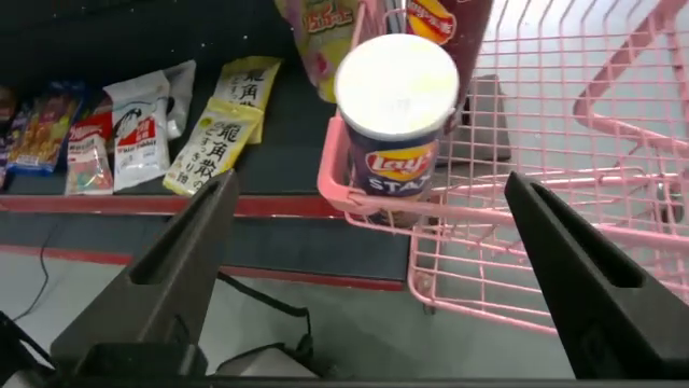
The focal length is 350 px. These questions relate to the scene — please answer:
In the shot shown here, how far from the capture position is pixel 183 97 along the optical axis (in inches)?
27.50

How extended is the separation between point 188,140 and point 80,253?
35.97 inches

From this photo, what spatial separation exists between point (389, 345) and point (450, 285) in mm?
219

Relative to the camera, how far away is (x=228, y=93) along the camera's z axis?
65.9 centimetres

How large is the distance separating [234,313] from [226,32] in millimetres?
774

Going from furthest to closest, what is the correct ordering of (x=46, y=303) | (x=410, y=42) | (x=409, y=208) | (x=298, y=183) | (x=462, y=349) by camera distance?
(x=46, y=303) → (x=462, y=349) → (x=298, y=183) → (x=409, y=208) → (x=410, y=42)

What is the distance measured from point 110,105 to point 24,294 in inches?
42.48

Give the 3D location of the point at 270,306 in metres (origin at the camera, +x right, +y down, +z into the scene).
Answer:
(-0.205, 0.325, 1.016)

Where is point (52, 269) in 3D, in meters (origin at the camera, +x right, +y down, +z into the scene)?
(-1.110, 0.292, 1.348)

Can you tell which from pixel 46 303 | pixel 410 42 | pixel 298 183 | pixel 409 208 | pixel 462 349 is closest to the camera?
pixel 410 42

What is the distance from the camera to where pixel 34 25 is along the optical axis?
2.313 ft

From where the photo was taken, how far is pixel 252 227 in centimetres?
101.8

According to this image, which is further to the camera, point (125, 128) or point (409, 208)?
point (125, 128)

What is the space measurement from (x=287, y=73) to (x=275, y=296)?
2.147 ft

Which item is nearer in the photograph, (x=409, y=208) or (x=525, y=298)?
(x=409, y=208)

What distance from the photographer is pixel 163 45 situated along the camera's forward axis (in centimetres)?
69.6

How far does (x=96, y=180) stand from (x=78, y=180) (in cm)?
5.3

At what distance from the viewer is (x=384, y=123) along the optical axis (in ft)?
0.593

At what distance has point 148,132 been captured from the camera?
0.652 m

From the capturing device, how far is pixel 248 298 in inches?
41.28

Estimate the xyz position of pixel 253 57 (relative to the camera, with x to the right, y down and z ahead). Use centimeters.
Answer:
(-17.1, -26.3, 68.2)

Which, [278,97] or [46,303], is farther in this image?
[46,303]

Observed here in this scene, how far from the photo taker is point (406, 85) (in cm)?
18.6
